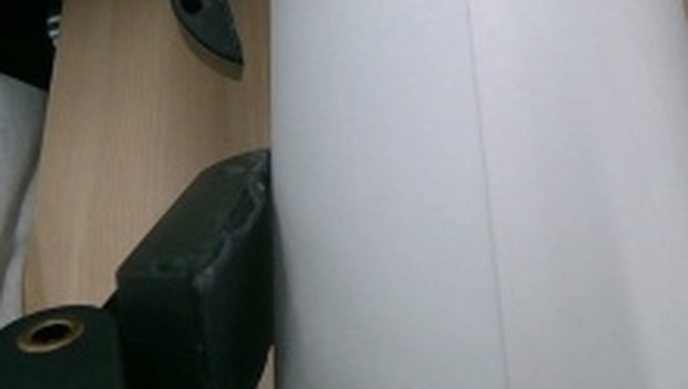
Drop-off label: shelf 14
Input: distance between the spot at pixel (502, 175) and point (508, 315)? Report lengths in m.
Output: 0.014
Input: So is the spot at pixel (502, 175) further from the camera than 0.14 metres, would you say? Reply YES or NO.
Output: NO
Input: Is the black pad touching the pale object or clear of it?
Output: The black pad appears to be right up against the pale object's edge.
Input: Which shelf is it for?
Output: Shelf 14
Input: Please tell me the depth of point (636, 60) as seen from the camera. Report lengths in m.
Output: 0.072
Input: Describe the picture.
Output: A close-up shows a large pale grey or white object with a thin line down it, beside black gripper parts, over a light wood-look surface.
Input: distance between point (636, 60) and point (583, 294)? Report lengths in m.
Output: 0.028
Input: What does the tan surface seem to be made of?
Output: It seems to be made of wood or a wood-look laminate.
